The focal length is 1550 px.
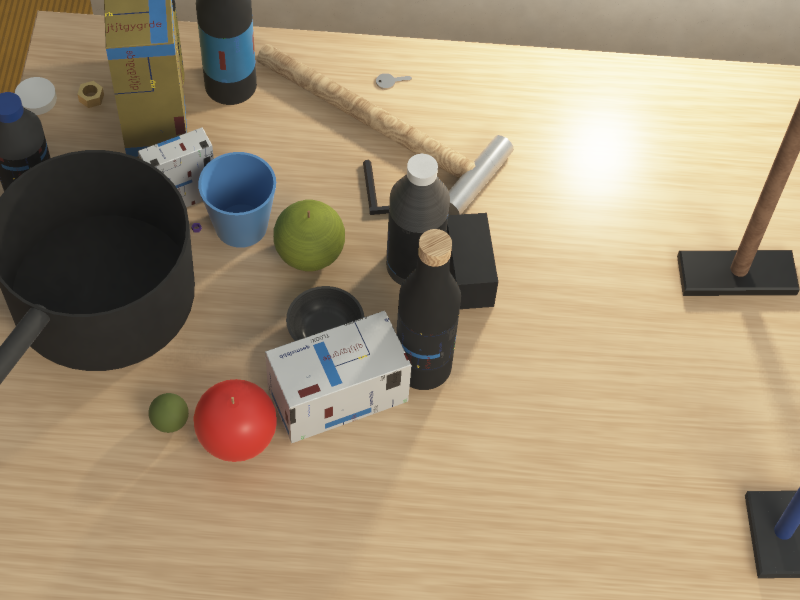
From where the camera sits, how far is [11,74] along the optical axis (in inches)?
110.95

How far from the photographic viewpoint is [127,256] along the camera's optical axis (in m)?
1.67

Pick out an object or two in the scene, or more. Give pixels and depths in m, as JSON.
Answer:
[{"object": "ball", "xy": [168, 412], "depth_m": 1.533}]

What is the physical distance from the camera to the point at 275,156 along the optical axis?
1.75m

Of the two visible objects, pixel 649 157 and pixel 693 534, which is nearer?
pixel 693 534

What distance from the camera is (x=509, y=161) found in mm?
1754

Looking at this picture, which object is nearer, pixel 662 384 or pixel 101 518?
pixel 101 518

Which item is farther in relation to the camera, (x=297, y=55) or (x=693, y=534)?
(x=297, y=55)

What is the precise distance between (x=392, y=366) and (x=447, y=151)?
12.33 inches

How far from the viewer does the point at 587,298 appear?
1.66 m

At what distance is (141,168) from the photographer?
160.3cm

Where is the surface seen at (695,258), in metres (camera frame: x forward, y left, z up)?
(1.677, -0.319, 0.045)

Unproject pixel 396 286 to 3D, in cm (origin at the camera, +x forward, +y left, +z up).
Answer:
(166.3, 0.4, 1.4)

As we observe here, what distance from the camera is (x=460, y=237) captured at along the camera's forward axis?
1.64 meters

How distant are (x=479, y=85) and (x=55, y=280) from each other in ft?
1.76

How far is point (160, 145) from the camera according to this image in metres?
1.63

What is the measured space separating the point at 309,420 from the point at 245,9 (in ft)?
1.50

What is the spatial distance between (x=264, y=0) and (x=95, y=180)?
0.61 metres
